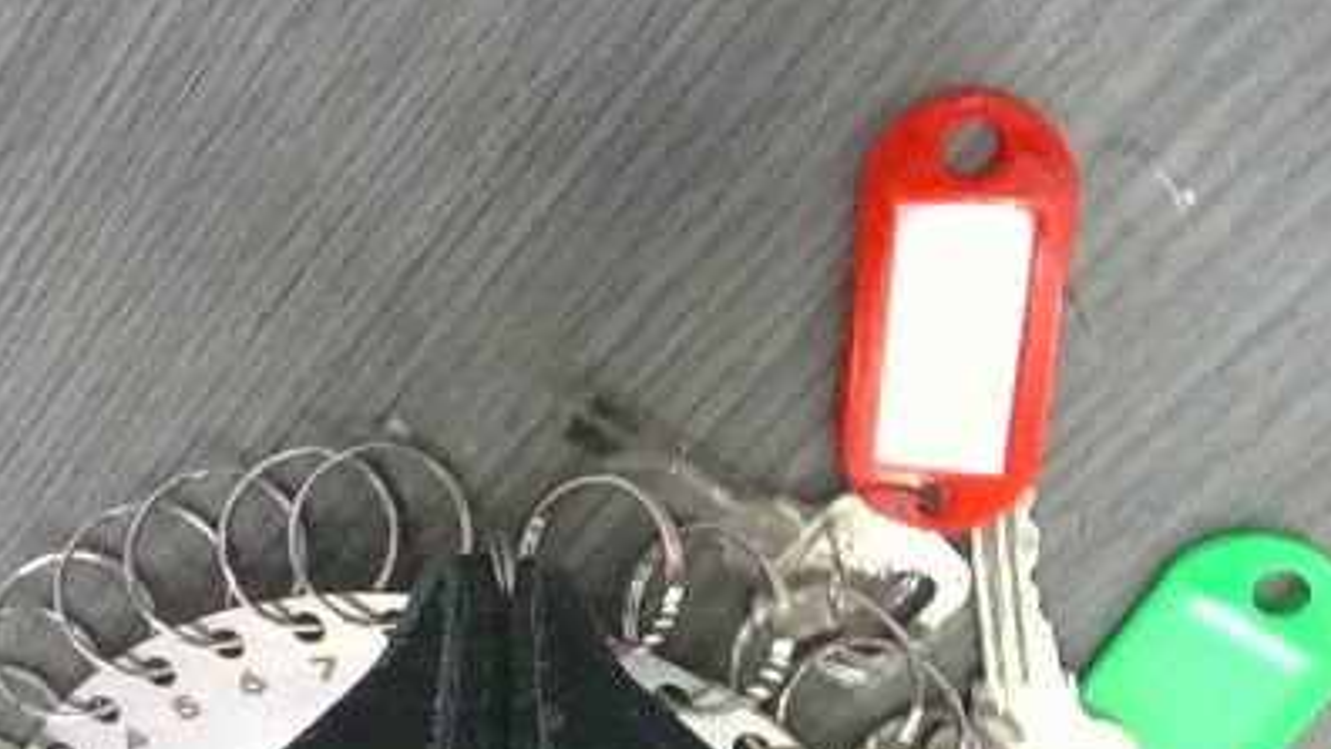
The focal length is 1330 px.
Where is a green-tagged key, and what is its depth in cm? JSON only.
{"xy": [1228, 666], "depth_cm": 15.1}
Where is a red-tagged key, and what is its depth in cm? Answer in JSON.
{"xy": [959, 303], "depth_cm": 14.0}
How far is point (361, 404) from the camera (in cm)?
16.2
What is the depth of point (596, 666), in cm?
10.9
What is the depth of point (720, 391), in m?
0.153
